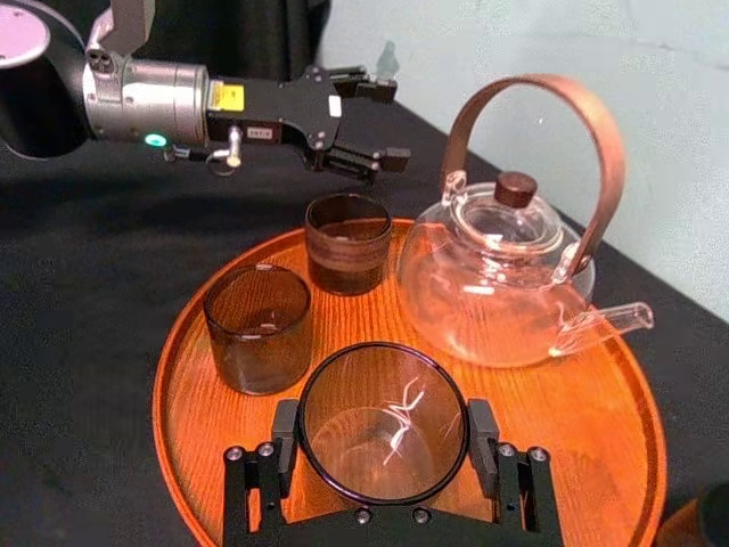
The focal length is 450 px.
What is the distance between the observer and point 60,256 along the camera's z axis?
15.60 inches

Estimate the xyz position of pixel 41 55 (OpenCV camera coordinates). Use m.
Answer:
(-0.203, -0.140, 0.277)

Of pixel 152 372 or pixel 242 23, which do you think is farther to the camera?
pixel 242 23

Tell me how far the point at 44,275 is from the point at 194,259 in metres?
0.121

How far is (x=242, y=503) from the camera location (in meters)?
0.140

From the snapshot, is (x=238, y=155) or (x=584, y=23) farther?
(x=584, y=23)

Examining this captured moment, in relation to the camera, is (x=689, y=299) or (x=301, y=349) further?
(x=689, y=299)

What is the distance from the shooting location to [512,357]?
0.308 m

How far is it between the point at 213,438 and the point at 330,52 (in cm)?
91.4

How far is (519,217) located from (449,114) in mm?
413

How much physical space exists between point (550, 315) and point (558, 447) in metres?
0.084

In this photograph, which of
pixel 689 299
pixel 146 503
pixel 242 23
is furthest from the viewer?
pixel 242 23

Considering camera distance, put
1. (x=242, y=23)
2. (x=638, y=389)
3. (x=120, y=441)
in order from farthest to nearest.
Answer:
(x=242, y=23) → (x=638, y=389) → (x=120, y=441)

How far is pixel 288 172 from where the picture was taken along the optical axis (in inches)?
21.61

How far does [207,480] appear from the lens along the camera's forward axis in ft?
0.822

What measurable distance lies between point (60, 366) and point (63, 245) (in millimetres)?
153

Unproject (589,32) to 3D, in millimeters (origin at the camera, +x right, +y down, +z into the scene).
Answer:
(221, -247, 442)

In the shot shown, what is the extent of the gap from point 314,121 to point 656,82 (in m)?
0.310

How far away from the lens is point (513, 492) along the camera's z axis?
5.68 inches

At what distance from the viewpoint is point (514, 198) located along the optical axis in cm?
29.5

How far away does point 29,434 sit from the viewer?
26.8 centimetres

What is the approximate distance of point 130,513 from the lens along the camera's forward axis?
0.780 feet

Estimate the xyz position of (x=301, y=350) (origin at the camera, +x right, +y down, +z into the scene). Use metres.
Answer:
(-0.043, 0.046, 0.294)
